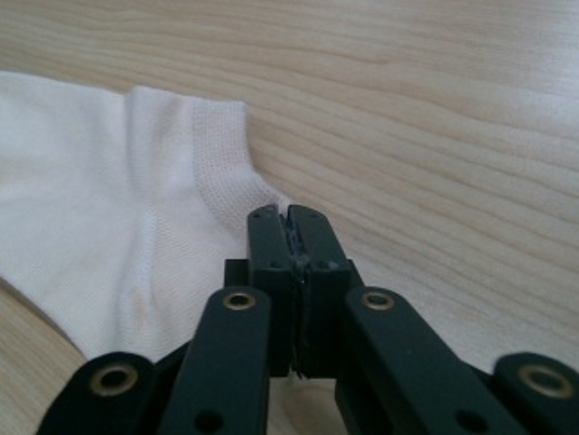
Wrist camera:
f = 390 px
<question>Locate the sock with one point.</question>
<answer>(76,209)</answer>
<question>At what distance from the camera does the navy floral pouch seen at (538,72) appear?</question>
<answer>No navy floral pouch in this image.</answer>
